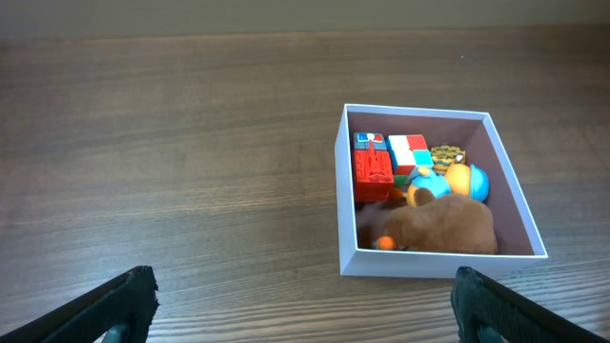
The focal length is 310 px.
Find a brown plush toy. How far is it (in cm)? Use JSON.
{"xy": [445, 225], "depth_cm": 31.5}
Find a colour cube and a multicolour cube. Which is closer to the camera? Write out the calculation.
Colour cube: pixel (374, 179), depth: about 36.0 cm
Multicolour cube: pixel (407, 147), depth: about 40.9 cm
Compare the depths: 36.0 < 40.9
Closer to the camera: colour cube
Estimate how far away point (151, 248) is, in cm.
36.8
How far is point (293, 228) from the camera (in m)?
0.393
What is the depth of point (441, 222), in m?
0.318
